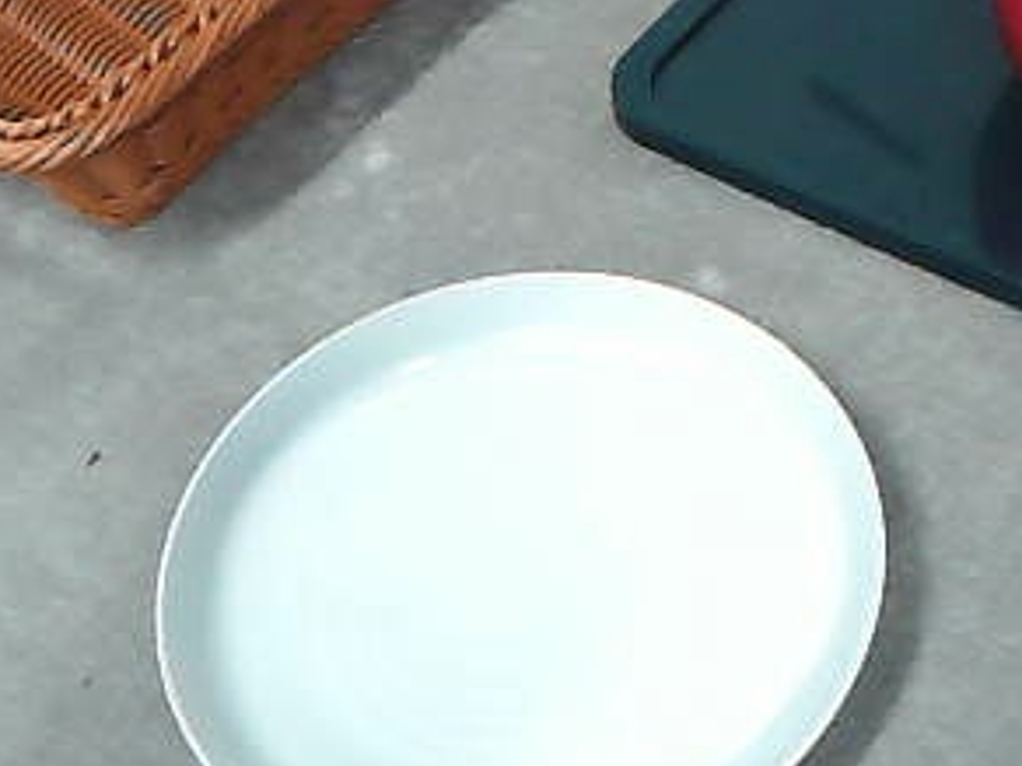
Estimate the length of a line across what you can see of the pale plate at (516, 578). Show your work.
Physical size: about 18.5 cm
Edges: (155, 584), (883, 584)
Size in pixels = 883 - 155 = 728 px
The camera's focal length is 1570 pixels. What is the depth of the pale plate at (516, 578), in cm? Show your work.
Depth = focal length * physical size / size in pixels = 1570 * 18.5 / 728 = 39.9 cm
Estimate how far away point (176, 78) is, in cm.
46.7
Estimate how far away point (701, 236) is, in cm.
46.6
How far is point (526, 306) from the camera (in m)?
0.450
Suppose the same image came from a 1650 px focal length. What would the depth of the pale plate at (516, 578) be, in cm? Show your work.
Depth = focal length * physical size / size in pixels = 1650 * 18.5 / 728 = 41.9 cm
